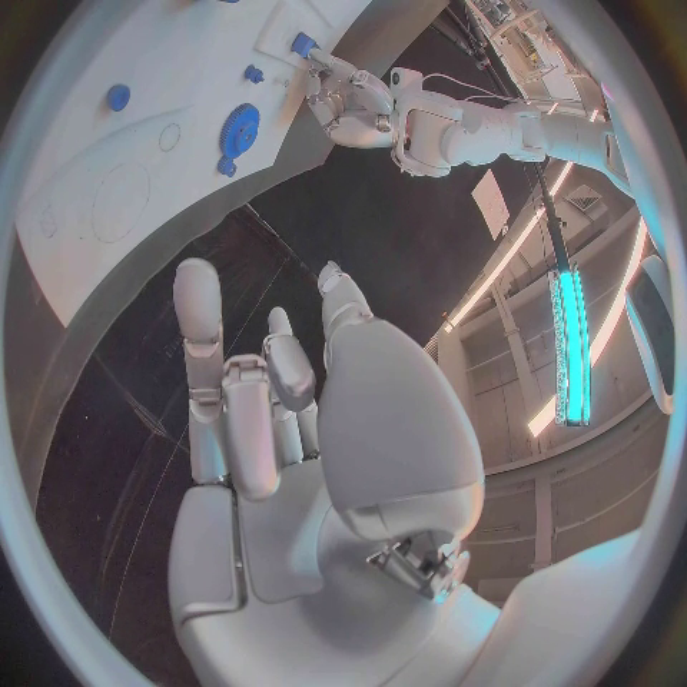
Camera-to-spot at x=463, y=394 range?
216.1 centimetres

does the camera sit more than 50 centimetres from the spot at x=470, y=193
yes

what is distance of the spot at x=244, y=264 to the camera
74.8 centimetres

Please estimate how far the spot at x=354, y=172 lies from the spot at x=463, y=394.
238.7 centimetres

